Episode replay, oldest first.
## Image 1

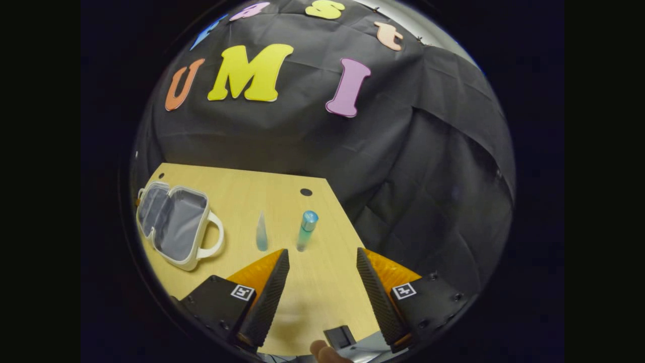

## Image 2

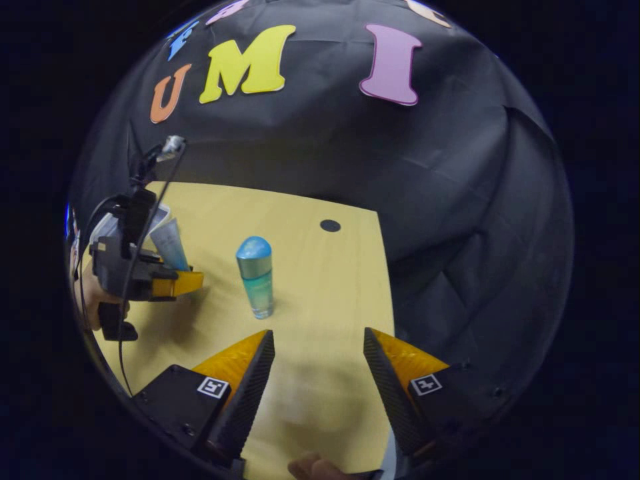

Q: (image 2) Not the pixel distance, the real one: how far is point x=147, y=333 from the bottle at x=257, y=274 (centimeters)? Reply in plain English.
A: Around 24.8 centimetres, point to point.
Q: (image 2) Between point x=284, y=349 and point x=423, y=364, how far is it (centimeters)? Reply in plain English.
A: Just about 24.0 centimetres.
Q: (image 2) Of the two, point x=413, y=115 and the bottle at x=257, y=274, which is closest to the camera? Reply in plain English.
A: The bottle at x=257, y=274, I think.
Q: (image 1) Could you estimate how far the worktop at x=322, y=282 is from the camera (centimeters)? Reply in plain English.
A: It's roughly 38.2 centimetres from the lens.
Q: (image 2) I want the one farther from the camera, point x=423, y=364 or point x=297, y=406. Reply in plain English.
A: Probably point x=297, y=406.
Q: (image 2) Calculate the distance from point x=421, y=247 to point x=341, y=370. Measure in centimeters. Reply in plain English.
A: Roughly 63.2 centimetres in a straight line.
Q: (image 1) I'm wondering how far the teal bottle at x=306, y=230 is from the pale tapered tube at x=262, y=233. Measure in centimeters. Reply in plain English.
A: About 10.7 centimetres.
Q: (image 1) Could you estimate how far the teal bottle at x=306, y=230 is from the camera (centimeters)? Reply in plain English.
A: Roughly 38.0 centimetres from the viewpoint.
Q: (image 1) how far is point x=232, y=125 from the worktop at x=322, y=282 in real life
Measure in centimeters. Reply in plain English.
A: My estimate is 73.1 centimetres.
